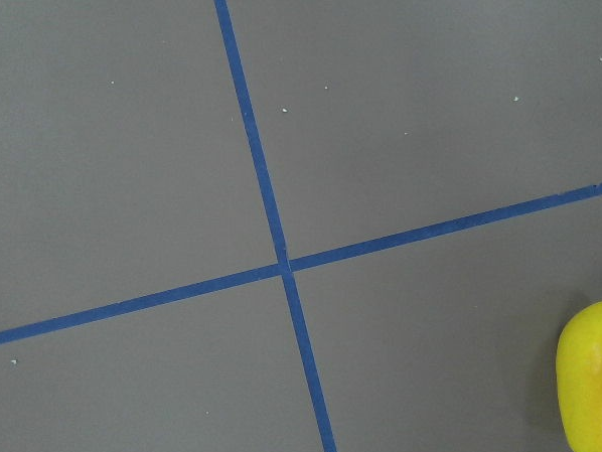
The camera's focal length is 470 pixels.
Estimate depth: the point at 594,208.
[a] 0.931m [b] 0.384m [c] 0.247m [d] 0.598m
[b] 0.384m
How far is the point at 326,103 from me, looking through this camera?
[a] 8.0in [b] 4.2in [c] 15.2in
[c] 15.2in
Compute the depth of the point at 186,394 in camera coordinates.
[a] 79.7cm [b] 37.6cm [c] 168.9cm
[b] 37.6cm
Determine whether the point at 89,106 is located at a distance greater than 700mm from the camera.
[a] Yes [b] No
[b] No
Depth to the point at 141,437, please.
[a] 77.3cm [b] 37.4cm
[b] 37.4cm
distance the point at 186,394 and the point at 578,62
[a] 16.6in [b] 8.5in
[a] 16.6in
